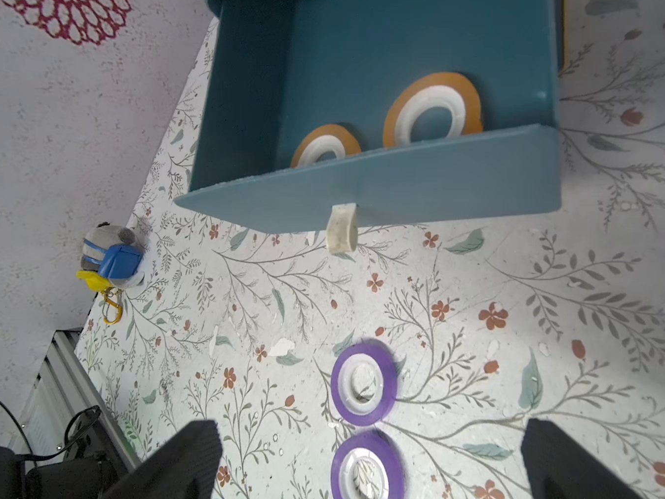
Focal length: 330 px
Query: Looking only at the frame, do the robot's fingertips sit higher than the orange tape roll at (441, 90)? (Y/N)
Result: N.
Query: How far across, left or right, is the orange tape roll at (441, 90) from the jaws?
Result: 0.036 metres to the right.
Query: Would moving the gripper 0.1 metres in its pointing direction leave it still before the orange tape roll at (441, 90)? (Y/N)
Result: Y.
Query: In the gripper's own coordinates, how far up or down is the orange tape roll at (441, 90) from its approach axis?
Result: 0.081 metres up.
